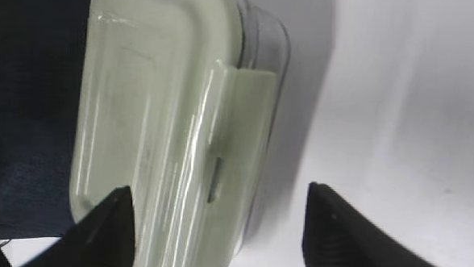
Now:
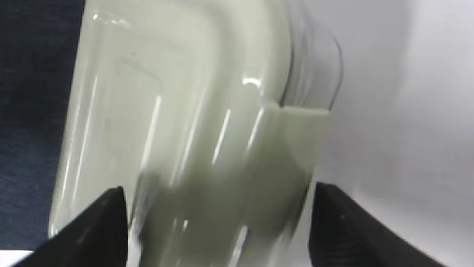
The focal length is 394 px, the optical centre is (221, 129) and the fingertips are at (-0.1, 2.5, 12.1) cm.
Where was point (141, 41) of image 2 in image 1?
[136, 33]
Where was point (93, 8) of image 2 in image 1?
[97, 11]
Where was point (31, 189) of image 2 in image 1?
[47, 175]
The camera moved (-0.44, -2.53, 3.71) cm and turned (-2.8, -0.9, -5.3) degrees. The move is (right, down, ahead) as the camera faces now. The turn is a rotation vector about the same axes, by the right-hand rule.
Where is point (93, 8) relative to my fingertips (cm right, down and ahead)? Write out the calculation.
Same point in image 1: (97, 11)
Lens distortion: small
Corrected for the turn = (97, 11) rotated by (2.8, 0.9, 5.3) degrees = (114, -21)
Parallax in y = -21 − 8 = -29 px
Pixels from centre = -21 − 129 = -150 px
Depth = (focal length × move down − pixels from centre × move ahead) / parallax = (394 × (-2.53) − (-150) × 3.71) / (-29) = (-996.82 − (-556.5)) / (-29) = -440.32 / (-29) = 15.2 cm
Right of the camera = (x − centre x) × depth / focal length = (93 − 221) × 15.2 / 394 = -4.9 cm
Down from the camera = (y − centre y) × depth / focal length = (8 − 129) × 15.2 / 394 = -4.7 cm
Offset = (right, down, depth) − fingertips = (-4.9, -4.7, 15.2) − (-0.1, 2.5, 12.1) = (-4.8, -7.2, 3.1) cm
Would closing now pinch that exact spot? no
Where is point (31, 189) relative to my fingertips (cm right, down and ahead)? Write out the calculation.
Same point in image 1: (47, 175)
Lens distortion: small
Corrected for the turn = (47, 175) rotated by (2.8, 0.9, 5.3) degrees = (52, 140)
Parallax in y = 140 − 189 = -49 px
Pixels from centre = 140 − 129 = 11 px
Depth = (focal length × move down − pixels from centre × move ahead) / parallax = (394 × (-2.53) − 11 × 3.71) / (-49) = (-996.82 − 40.81) / (-49) = -1037.63 / (-49) = 21.2 cm
Right of the camera = (x − centre x) × depth / focal length = (31 − 221) × 21.2 / 394 = -10.2 cm
Down from the camera = (y − centre y) × depth / focal length = (189 − 129) × 21.2 / 394 = 3.2 cm
Offset = (right, down, depth) − fingertips = (-10.2, 3.2, 21.2) − (-0.1, 2.5, 12.1) = (-10.1, 0.7, 9.1) cm
Would closing now pinch that exact spot? no
